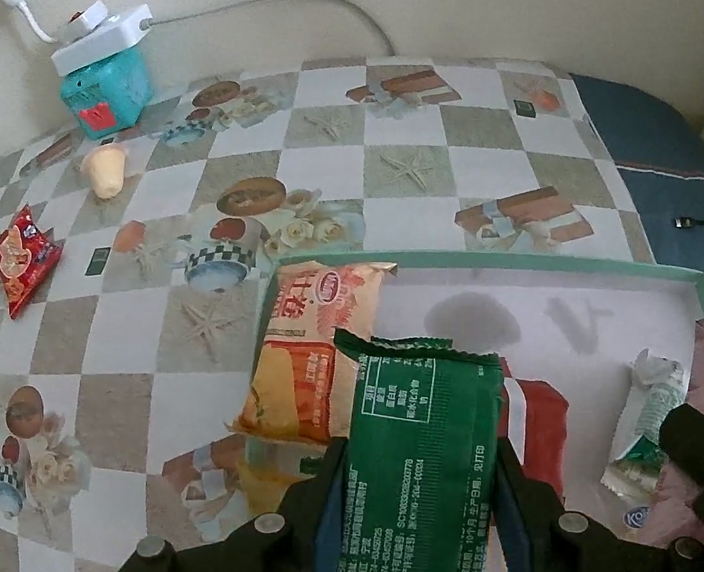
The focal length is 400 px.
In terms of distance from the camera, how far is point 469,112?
1.087 ft

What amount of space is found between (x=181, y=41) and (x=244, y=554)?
470 millimetres

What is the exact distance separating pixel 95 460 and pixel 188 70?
402mm

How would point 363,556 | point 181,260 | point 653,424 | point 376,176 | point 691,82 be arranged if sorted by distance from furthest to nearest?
point 691,82 → point 376,176 → point 181,260 → point 653,424 → point 363,556

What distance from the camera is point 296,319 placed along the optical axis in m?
0.171

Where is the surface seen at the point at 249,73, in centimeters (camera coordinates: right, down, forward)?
(-11.8, -23.1, 38.4)

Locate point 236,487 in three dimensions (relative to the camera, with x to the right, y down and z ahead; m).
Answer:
(-0.066, 0.104, 0.190)

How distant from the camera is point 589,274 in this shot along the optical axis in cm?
22.2

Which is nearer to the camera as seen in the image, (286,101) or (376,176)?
(376,176)

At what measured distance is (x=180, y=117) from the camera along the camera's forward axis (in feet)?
1.189

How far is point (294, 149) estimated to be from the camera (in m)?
0.315

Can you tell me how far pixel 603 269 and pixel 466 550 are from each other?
0.669 ft

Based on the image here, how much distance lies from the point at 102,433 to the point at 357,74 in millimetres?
373

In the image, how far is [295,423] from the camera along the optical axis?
0.493 ft

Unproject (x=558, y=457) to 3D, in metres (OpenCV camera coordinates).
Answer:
(0.096, 0.079, 0.158)

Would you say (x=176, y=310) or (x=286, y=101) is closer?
(x=176, y=310)

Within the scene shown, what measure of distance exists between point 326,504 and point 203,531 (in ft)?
0.479

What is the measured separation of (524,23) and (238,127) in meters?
0.317

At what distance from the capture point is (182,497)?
0.188m

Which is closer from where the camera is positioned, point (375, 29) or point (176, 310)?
point (176, 310)

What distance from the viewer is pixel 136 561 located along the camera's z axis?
0.061 m

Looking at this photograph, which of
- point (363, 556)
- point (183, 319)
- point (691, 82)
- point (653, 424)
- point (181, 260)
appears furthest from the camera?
point (691, 82)

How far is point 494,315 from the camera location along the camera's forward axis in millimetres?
227
